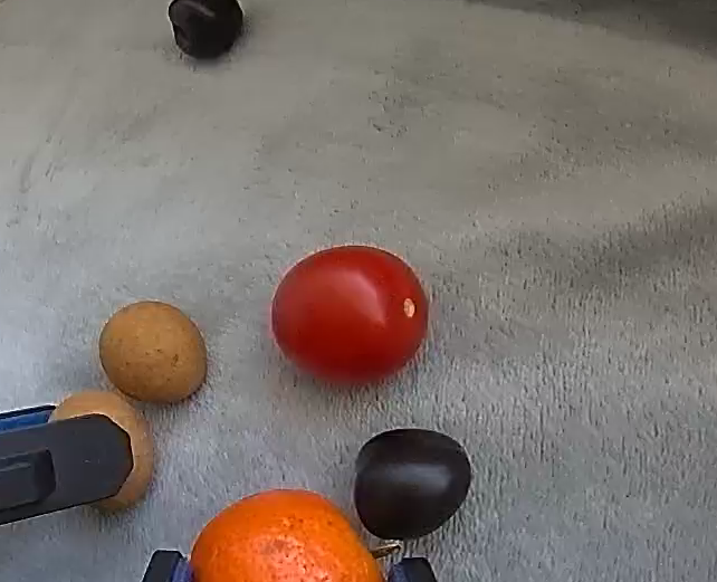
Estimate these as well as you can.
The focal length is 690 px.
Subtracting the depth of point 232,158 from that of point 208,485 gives -4.1 centimetres.
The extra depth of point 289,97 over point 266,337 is 3.2 centimetres.
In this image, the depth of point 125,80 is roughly 23.1 centimetres.
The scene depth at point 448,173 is 17.2 centimetres.
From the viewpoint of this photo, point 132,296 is 18.7 centimetres away.
